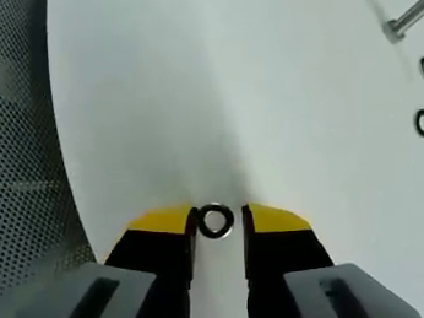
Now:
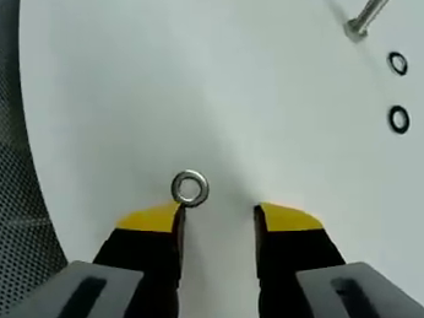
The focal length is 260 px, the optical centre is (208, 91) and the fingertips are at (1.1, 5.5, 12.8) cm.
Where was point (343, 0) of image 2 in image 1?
[385, 0]
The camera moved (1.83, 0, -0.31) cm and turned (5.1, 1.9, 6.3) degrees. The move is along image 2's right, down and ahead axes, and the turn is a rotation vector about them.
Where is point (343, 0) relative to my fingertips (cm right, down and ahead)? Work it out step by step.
Same point in image 1: (385, 0)
Lens distortion: too large to triangulate
Depth: about 17.0 cm
Right of the camera: about 10.3 cm
Down from the camera: about -6.9 cm
Offset = (right, down, depth) - fingertips = (10.3, -6.9, 17.0) - (1.1, 5.5, 12.8) = (9.2, -12.4, 4.2) cm
Between the fingers? no
